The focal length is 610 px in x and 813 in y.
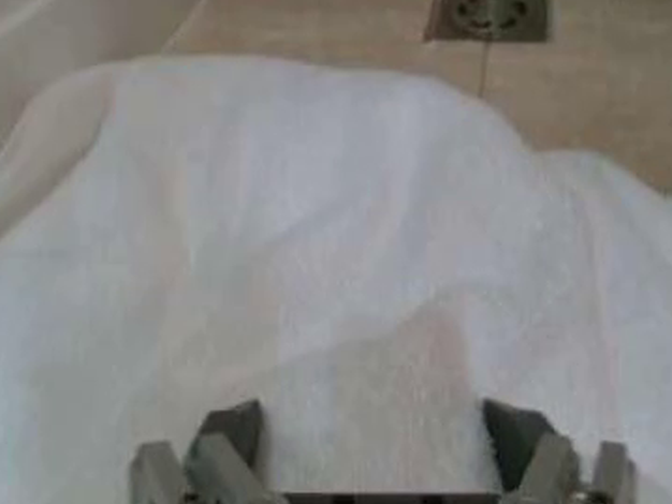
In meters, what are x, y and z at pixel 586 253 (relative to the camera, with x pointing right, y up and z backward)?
(0.109, -0.001, -0.264)

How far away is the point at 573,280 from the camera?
0.256 m

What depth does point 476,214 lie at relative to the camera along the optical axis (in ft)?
0.911

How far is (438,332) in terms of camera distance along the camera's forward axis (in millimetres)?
243

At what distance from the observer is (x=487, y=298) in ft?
0.834

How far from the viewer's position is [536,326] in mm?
244

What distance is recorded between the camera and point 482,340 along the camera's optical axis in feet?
0.787

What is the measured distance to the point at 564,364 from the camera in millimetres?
235

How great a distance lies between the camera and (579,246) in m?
0.265

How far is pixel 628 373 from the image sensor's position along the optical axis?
23.2cm
